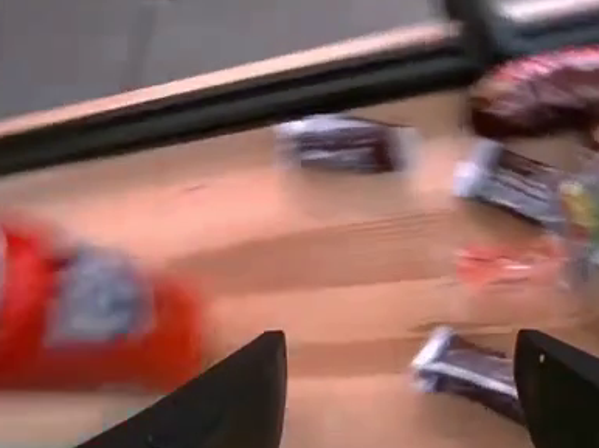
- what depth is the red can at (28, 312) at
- 161 mm
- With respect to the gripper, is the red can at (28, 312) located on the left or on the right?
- left
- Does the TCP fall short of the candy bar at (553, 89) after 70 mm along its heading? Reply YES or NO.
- YES
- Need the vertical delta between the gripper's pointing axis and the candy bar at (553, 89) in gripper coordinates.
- 51 mm up
